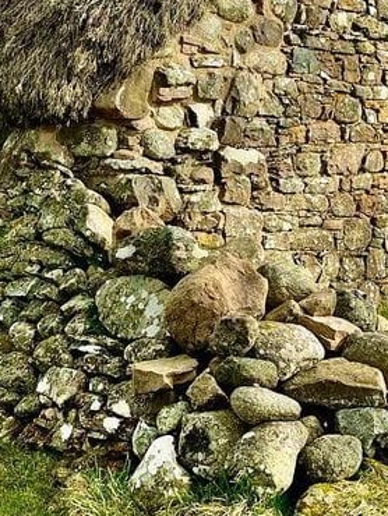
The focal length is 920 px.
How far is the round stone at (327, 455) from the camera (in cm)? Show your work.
Opposite edges: (299, 458), (363, 458)
Actual size ~ 34.3 cm
Size in the image = 363 - 299 = 64 px
Distance = focal length * actual size / size in the image = 920 * 34.3 / 64 = 493.1 cm
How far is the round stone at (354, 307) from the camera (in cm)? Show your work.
Opposite edges: (334, 312), (378, 312)
Actual size ~ 29.7 cm
Size in the image = 378 - 334 = 44 px
Distance = focal length * actual size / size in the image = 920 * 29.7 / 44 = 621.0 cm
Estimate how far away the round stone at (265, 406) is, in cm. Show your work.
Opposite edges: (230, 408), (300, 404)
Actual size ~ 38.9 cm
Size in the image = sqrt((300 - 230)**2 + (408 - 404)**2) = 70 px
Distance = focal length * actual size / size in the image = 920 * 38.9 / 70 = 511.3 cm
